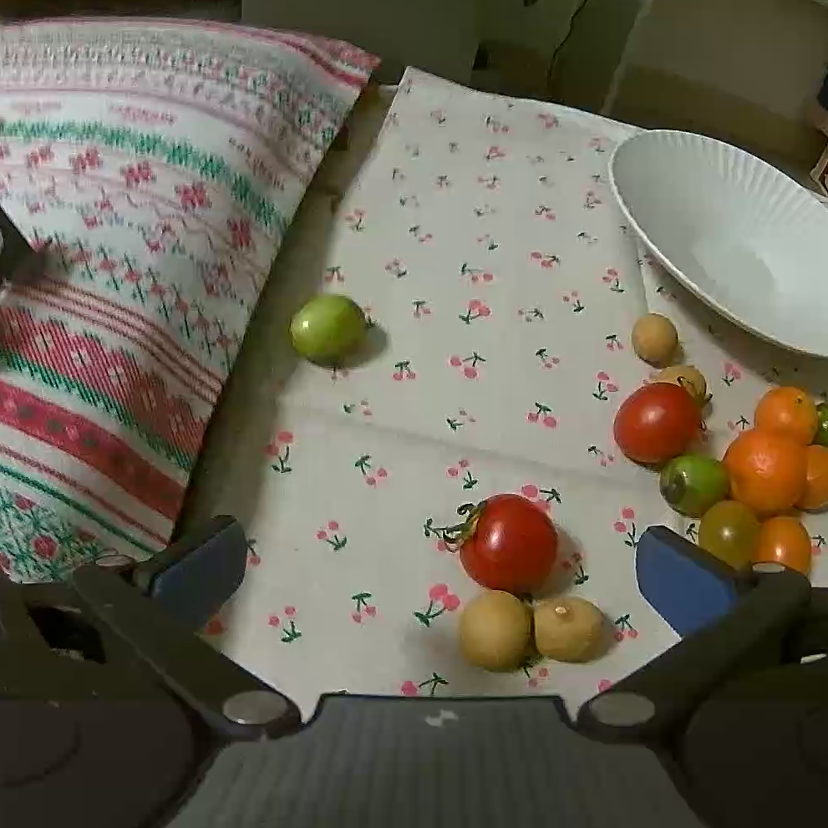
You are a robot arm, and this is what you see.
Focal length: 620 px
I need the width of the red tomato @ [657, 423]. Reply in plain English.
I'd put it at 4 cm.

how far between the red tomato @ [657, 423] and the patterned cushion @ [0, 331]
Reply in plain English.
Around 27 cm, point to point.

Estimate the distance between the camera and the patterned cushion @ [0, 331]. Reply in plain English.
I'd estimate 18 cm.

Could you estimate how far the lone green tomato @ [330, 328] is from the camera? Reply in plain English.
Estimated at 28 cm.

